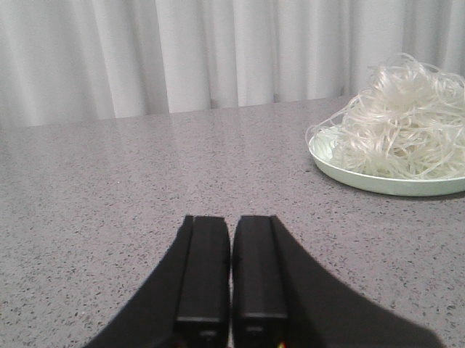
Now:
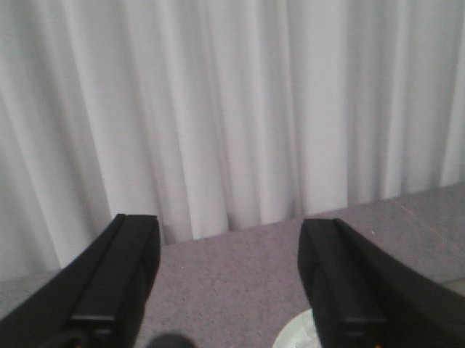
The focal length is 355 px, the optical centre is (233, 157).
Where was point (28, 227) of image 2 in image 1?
[87, 81]
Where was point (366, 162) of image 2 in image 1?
[424, 45]
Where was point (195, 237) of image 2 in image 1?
[240, 105]
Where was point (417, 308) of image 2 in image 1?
on the gripper
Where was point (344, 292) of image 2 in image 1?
on the gripper
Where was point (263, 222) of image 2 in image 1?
[308, 97]
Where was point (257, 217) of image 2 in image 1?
[302, 93]
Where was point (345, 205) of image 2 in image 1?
hidden
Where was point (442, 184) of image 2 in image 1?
out of view
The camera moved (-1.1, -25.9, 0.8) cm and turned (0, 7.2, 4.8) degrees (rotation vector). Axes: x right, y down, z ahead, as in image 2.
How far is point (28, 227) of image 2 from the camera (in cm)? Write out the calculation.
In image 1: (87, 81)
Lens distortion: small
Corrected for the turn = (87, 81) rotated by (0, -7.2, -4.8) degrees = (25, 91)
Disparity in y = 91 − 227 = -136 px
Pixels from centre = 91 − 157 = -66 px
Depth = (focal length × move down − pixels from centre × move ahead) ÷ disparity = (355 × (-25.9) − (-66) × 0.8) ÷ (-136) = (-9194.5 − (-52.8)) ÷ (-136) = -9141.7 ÷ (-136) = 67.2 cm
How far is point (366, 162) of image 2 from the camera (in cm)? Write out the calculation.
In image 1: (424, 45)
Lens distortion: small
Corrected for the turn = (424, 45) rotated by (0, -7.2, -4.8) degrees = (361, 38)
Disparity in y = 38 − 162 = -124 px
Pixels from centre = 38 − 157 = -119 px
Depth = (focal length × move down − pixels from centre × move ahead) ÷ disparity = (355 × (-25.9) − (-119) × 0.8) ÷ (-124) = (-9194.5 − (-95.2)) ÷ (-124) = -9099.3 ÷ (-124) = 73.4 cm
